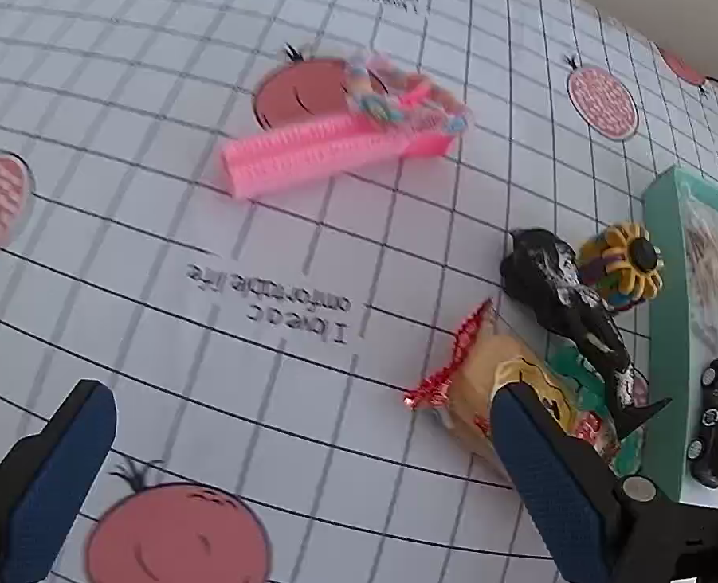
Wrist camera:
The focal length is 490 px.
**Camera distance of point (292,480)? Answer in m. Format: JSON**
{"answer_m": 0.163}

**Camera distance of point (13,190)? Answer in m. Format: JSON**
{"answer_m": 0.168}

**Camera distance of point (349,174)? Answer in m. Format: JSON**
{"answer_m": 0.207}

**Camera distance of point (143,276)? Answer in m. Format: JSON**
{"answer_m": 0.172}

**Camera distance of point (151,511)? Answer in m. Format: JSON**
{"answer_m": 0.147}

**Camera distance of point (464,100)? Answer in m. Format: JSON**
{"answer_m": 0.237}

